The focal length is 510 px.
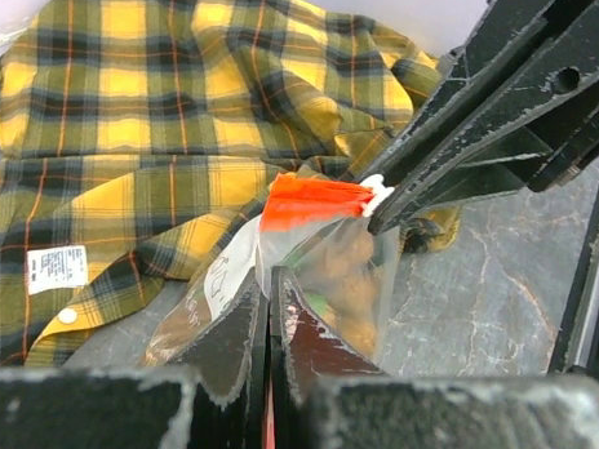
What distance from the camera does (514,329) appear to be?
0.490 meters

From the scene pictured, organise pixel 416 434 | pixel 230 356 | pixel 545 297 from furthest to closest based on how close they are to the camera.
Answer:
pixel 545 297, pixel 230 356, pixel 416 434

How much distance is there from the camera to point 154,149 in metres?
0.551

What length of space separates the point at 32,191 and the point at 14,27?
291 mm

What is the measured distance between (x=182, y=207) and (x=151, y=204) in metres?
0.030

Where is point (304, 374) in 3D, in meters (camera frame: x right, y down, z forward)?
(0.001, 0.022, 0.075)

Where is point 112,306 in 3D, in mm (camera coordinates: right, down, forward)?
(-152, 66, 404)

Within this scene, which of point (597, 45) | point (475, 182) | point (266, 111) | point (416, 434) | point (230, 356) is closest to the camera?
point (416, 434)

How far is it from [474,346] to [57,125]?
492 millimetres

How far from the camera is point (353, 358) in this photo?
0.084m

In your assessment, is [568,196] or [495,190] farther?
[568,196]

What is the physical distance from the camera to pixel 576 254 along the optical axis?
0.576 m

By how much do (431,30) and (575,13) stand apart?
618mm

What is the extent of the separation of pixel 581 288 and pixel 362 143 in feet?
0.911

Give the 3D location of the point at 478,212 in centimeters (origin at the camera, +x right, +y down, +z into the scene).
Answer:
(20.6, -1.5, 59.0)

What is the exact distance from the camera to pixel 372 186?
18.3 cm

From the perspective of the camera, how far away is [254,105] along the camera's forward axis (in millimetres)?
618

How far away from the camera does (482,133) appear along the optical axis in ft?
0.576

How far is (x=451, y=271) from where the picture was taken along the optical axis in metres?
0.522

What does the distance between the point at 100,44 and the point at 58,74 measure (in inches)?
2.85

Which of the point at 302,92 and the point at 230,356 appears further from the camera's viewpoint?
the point at 302,92

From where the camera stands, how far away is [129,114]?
585 millimetres

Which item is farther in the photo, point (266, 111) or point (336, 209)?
point (266, 111)
